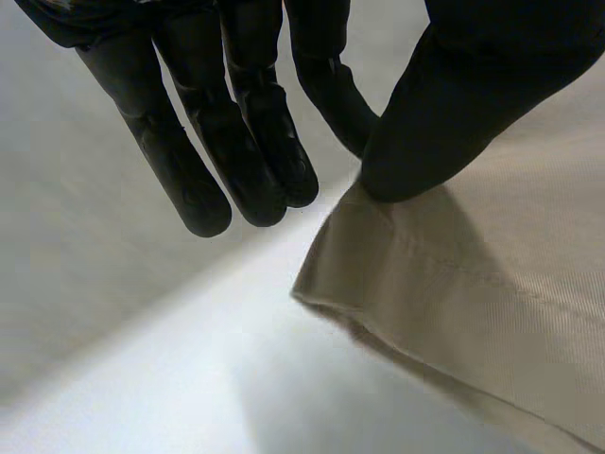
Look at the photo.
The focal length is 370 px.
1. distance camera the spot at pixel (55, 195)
about 48.9 centimeters
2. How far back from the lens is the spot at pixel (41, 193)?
about 48.3 centimeters
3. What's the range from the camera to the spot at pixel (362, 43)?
about 63.0 centimeters
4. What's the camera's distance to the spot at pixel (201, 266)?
about 58.0 centimeters
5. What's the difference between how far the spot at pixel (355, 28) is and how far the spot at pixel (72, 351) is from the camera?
about 9.6 centimeters
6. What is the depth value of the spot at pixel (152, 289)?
about 55.7 centimeters
